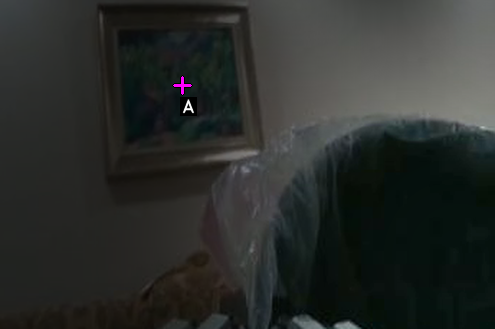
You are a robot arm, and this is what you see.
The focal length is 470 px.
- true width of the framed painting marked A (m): 0.8
